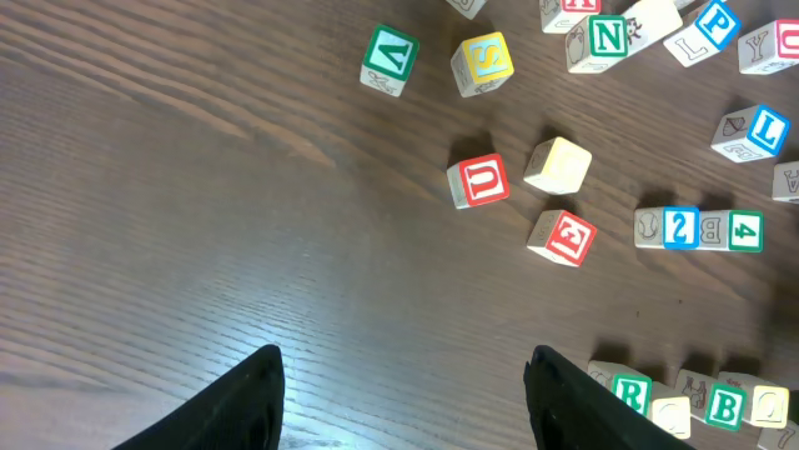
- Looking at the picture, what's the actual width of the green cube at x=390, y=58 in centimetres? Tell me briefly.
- For the green cube at x=390, y=58, the width is 2.9 centimeters.
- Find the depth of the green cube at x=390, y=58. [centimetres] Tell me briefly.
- The green cube at x=390, y=58 is at a depth of 25.9 centimeters.
